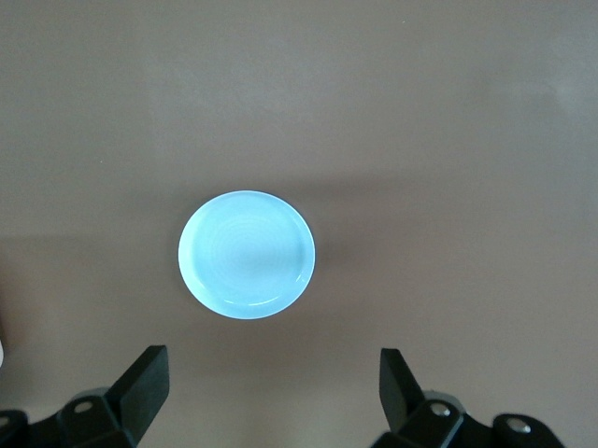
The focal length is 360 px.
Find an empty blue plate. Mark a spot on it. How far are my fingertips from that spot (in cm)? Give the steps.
Where the fingertips would meet: pixel (277, 357), depth ≈ 16.4 cm
Empty blue plate: pixel (248, 255), depth ≈ 50.9 cm
Forward = object depth − fingertip depth = 50.9 − 16.4 = 34.5 cm
Right of the fingertips ≈ -6.4 cm
Down from the fingertips ≈ -1.8 cm
Straight-line distance = √(forward² + right² + down²) = √(34.5² + (-6.4)² + (-1.8)²) = 35.1 cm
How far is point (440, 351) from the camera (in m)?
0.581
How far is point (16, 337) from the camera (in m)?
0.508
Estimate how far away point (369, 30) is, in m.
0.459
